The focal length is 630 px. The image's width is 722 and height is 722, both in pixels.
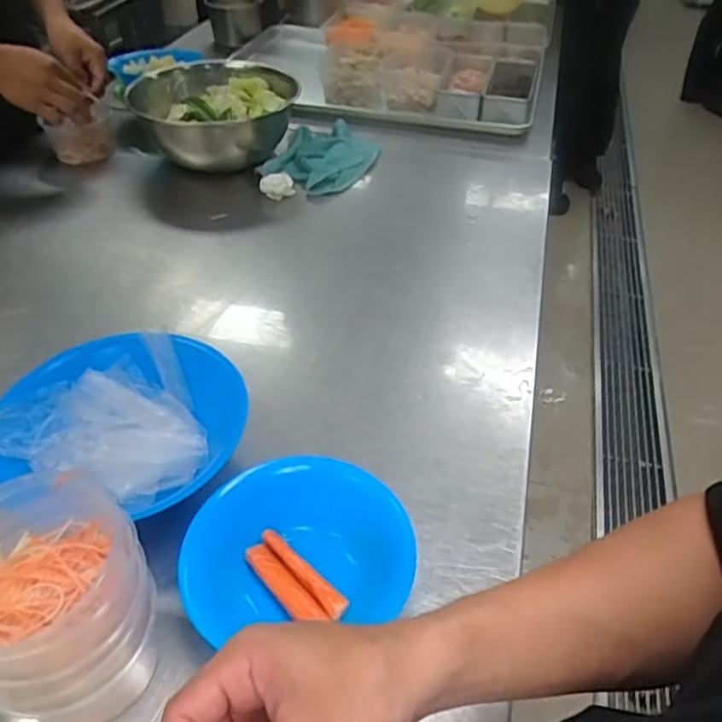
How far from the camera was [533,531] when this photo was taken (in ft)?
5.15

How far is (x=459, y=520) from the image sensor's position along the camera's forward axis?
55.3cm

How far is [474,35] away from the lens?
4.324 ft

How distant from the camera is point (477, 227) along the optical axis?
905 millimetres

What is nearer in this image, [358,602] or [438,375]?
[358,602]

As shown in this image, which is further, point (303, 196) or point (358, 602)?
point (303, 196)

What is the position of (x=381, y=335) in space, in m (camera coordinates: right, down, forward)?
(0.024, -0.030, 0.747)

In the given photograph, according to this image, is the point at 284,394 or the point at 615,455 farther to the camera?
the point at 615,455

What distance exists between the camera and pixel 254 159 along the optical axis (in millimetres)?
1002

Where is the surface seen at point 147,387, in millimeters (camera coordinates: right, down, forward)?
(-204, 26, 603)

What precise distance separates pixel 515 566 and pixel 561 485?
123.0cm

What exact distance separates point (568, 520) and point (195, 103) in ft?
4.13

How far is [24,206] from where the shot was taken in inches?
37.08

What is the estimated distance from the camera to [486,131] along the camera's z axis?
1.11 metres

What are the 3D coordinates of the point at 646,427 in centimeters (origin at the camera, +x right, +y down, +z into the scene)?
(79.8, 18.7, 176.3)

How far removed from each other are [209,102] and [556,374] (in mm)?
1392

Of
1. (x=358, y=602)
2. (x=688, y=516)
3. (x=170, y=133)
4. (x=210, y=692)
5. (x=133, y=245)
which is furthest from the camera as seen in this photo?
(x=170, y=133)

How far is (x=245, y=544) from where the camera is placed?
516 mm

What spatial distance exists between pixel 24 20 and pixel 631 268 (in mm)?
2075

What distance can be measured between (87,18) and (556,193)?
1.71 m

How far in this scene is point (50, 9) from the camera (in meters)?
0.98

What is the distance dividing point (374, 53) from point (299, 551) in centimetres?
104.6

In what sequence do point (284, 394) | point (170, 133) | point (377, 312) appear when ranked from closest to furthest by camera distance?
point (284, 394), point (377, 312), point (170, 133)
